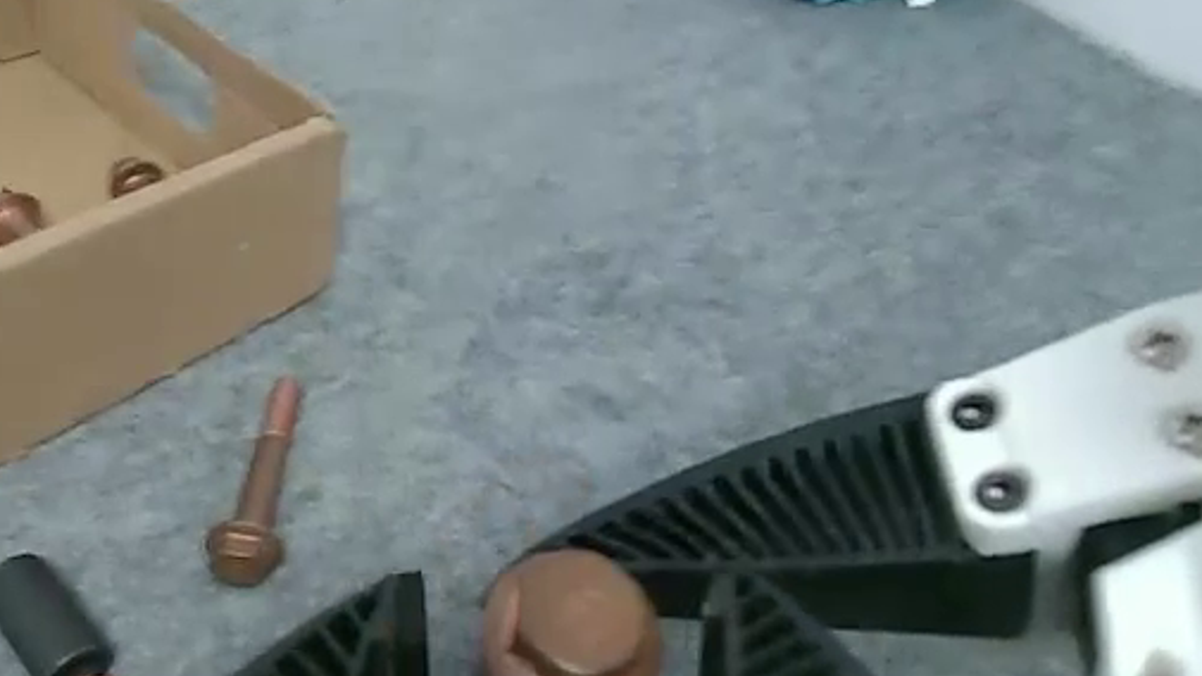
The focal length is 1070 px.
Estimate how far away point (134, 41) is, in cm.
38.6
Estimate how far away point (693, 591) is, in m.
0.139
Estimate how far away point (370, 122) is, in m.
0.441
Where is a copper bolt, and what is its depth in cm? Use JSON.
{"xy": [570, 629], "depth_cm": 11.8}
